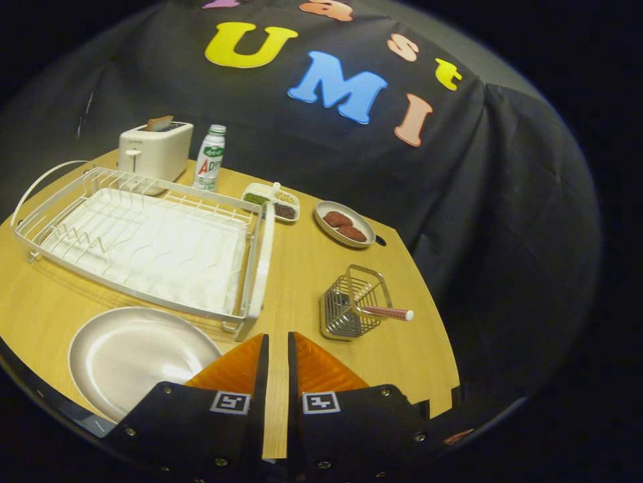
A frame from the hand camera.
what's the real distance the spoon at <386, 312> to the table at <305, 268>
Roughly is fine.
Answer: 0.22 m
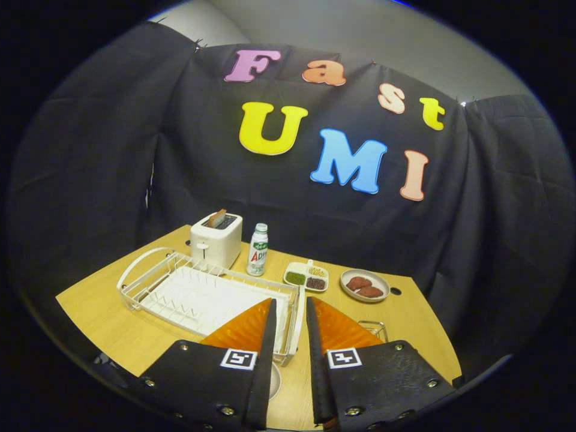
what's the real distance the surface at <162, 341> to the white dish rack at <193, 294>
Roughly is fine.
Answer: 0.19 m
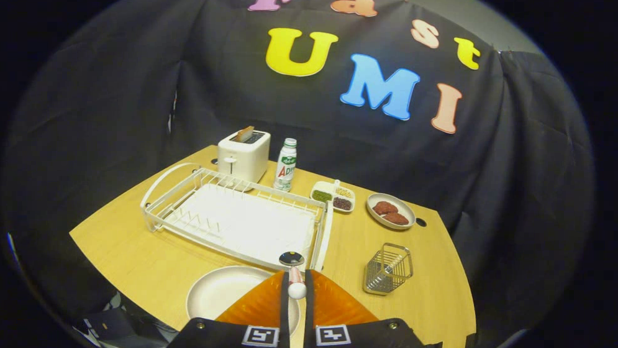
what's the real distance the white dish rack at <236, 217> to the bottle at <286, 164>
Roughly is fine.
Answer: 0.23 m
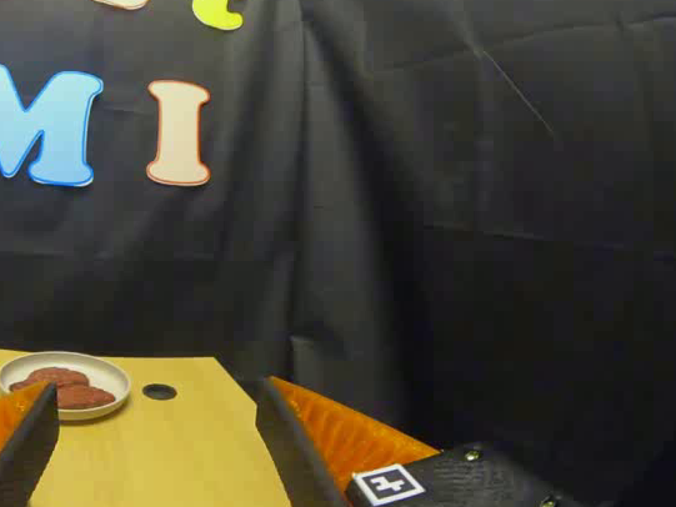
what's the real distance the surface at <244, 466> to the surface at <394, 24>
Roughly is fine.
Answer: 1.07 m
